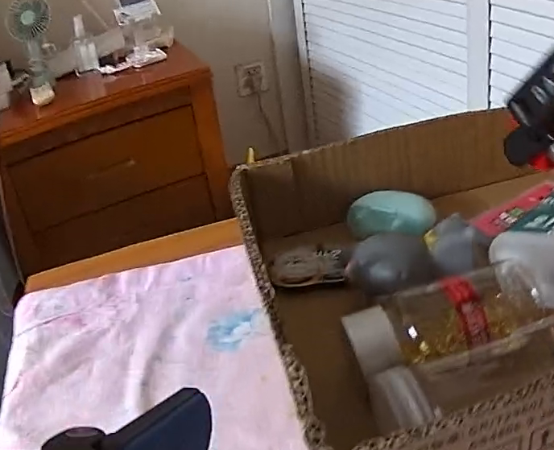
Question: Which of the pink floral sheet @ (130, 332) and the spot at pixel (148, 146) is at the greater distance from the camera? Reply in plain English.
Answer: The spot at pixel (148, 146) is the more distant one.

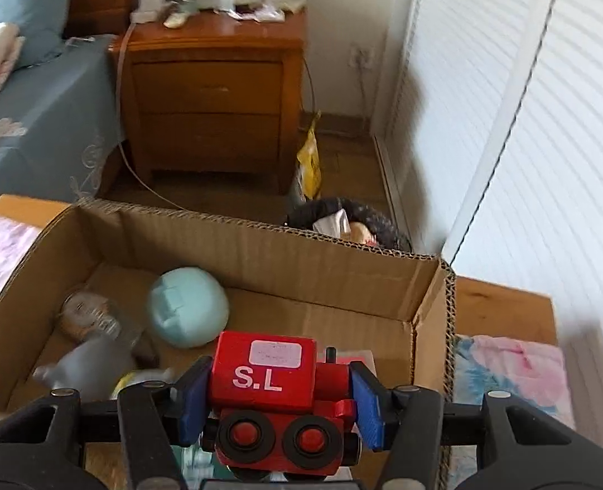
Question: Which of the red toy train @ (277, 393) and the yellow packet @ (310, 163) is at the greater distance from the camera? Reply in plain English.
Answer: The yellow packet is the more distant one.

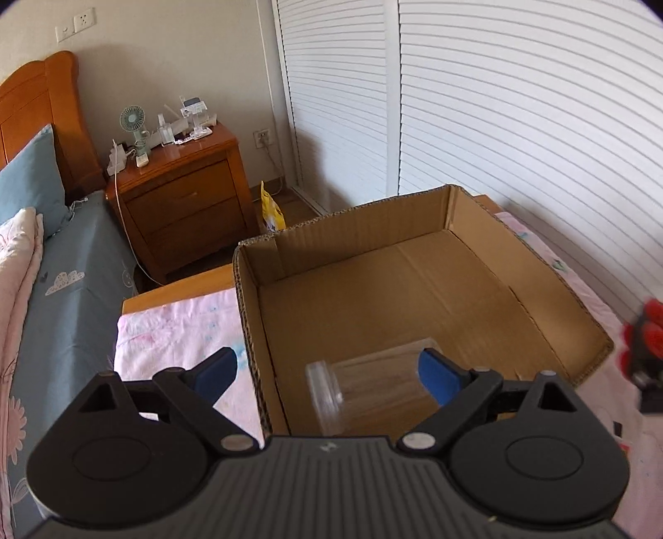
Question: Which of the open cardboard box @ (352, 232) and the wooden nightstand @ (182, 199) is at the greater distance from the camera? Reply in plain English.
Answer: The wooden nightstand is the more distant one.

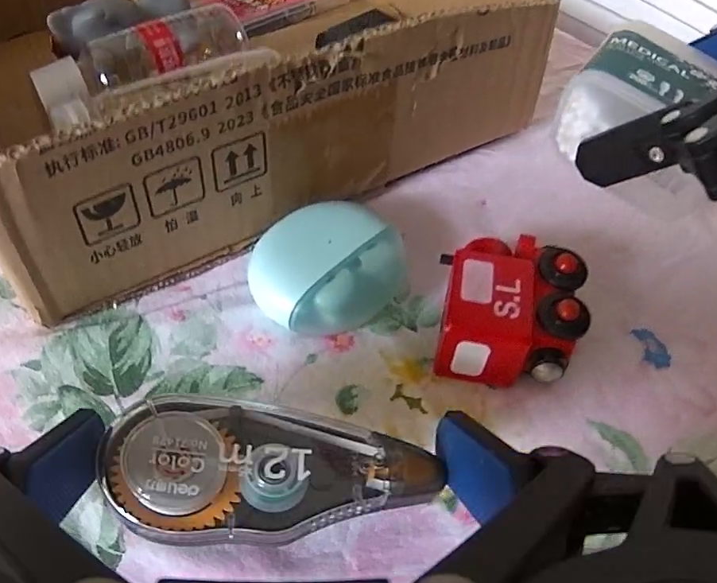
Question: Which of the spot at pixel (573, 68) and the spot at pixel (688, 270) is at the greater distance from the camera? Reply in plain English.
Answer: The spot at pixel (573, 68) is the more distant one.

